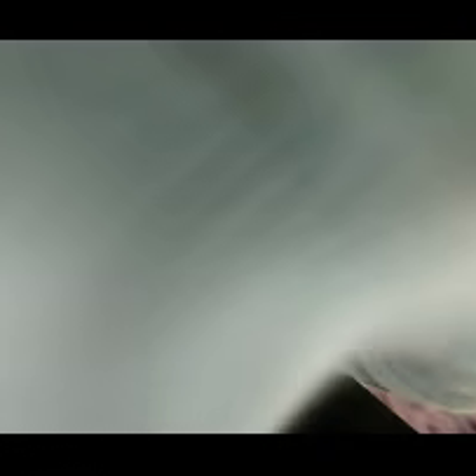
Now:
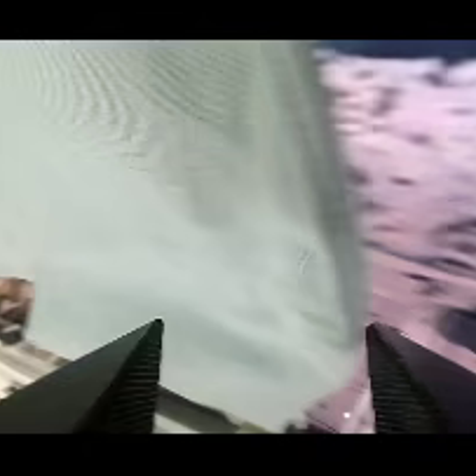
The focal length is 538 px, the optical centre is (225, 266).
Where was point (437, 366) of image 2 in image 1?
on the gripper
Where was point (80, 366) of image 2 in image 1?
on the gripper
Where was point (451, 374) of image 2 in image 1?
on the gripper
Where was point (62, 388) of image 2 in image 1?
on the gripper
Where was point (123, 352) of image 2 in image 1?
on the gripper
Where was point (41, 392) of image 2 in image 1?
on the gripper
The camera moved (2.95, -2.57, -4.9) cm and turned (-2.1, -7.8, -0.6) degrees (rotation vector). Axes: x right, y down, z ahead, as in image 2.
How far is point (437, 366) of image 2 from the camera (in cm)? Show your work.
Same point in image 1: it moves with the camera, so can't triangulate
Depth by eye ≈ 13.9 cm
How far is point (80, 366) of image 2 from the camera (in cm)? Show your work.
Same point in image 1: it moves with the camera, so can't triangulate
Depth by eye ≈ 13.6 cm
